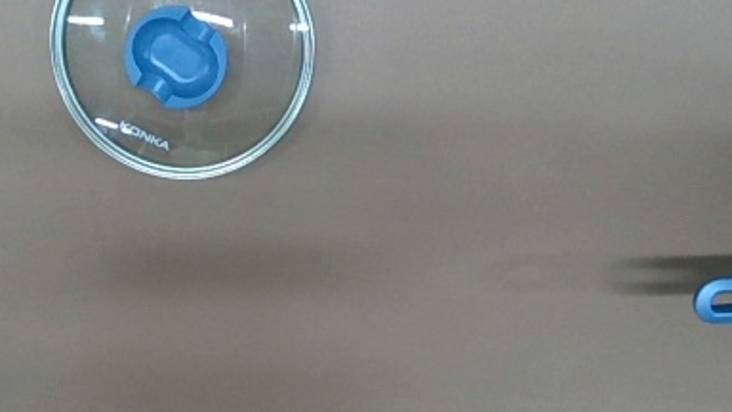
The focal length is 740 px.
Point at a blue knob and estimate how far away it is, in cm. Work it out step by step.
Location: (174, 50)
Endpoints: (133, 27), (217, 86)
Size in pixels = √((217 - 133)² + (86 - 27)²) = 103 px
True size ≈ 6.1 cm
Depth = focal length · true size / size in pixels = 740 · 6.1 / 103 = 43.8 cm
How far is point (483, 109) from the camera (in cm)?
50.6
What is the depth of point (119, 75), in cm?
49.1
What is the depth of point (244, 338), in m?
0.550
